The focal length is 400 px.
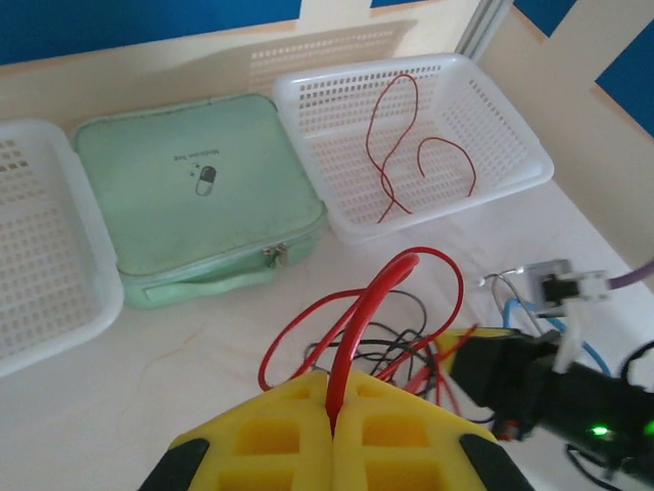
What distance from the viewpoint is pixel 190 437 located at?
6.5cm

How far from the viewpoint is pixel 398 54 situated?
744mm

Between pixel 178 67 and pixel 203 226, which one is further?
pixel 178 67

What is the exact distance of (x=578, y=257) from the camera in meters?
0.63

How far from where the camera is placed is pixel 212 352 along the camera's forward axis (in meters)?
0.46

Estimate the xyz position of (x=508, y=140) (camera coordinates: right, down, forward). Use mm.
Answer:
(277, -160, 613)

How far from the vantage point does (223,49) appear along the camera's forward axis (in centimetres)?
55.1

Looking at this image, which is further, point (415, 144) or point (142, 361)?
point (415, 144)

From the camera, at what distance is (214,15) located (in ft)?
1.65

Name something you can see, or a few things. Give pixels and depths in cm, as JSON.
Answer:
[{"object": "white perforated plastic basket", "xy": [511, 134], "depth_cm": 60.8}]

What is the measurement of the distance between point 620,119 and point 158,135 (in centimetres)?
69.2

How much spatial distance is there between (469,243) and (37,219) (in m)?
0.57

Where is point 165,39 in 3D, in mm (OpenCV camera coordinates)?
(-203, -256, 497)

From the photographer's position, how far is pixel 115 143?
453mm

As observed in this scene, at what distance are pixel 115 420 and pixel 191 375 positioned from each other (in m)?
0.08

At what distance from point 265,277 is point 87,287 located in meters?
0.20

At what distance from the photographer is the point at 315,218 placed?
1.513ft
